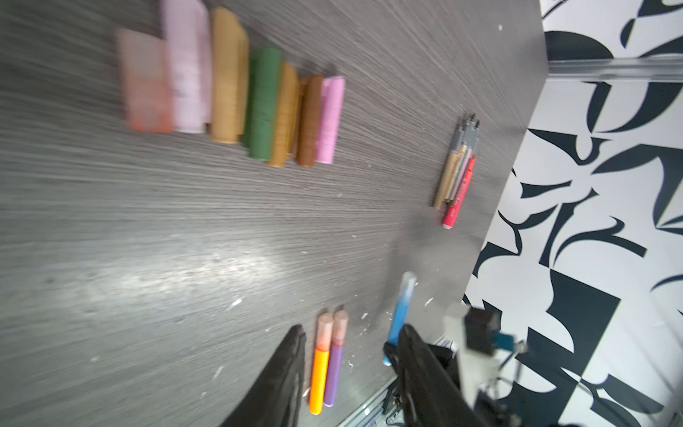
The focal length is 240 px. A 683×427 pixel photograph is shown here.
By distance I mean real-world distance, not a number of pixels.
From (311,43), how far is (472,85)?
275mm

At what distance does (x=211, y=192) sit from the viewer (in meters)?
0.14

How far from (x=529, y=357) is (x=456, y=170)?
0.64m

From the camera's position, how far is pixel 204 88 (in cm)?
11.8

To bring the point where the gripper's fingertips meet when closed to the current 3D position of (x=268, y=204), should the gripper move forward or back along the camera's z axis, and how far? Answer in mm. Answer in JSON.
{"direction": "forward", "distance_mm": 78}

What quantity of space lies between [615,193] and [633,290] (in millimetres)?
209

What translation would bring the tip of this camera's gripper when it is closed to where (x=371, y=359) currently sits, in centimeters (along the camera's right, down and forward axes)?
(3.5, 18.4, 29.1)

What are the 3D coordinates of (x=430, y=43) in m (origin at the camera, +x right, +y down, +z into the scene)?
(0.082, -0.154, 0.244)

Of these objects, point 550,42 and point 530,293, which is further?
point 530,293

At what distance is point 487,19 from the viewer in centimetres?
31.0

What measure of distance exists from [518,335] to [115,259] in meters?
0.89

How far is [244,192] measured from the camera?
157 mm

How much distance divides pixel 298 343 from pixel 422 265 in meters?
0.37

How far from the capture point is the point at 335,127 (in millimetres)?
176

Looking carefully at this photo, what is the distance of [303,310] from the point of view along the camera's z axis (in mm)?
234

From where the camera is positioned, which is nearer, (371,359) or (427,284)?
(371,359)

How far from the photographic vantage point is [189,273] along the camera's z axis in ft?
0.49

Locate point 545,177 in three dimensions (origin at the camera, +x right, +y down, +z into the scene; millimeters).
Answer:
(539, -68, 659)

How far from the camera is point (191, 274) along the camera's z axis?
15.0cm

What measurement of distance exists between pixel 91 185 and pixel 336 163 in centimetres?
14.6

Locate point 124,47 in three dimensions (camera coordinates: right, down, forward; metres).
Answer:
(-0.092, -0.059, 0.097)

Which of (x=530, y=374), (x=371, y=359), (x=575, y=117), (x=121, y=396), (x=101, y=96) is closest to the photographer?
(x=101, y=96)

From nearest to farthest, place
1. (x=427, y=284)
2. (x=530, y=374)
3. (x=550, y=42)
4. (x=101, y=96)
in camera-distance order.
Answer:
1. (x=101, y=96)
2. (x=427, y=284)
3. (x=550, y=42)
4. (x=530, y=374)

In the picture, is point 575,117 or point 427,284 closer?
point 427,284

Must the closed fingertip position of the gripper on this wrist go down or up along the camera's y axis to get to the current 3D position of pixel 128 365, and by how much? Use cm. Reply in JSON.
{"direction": "down", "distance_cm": 3.8}

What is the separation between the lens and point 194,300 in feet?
0.51

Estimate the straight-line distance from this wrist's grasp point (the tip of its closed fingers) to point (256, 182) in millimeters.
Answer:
112
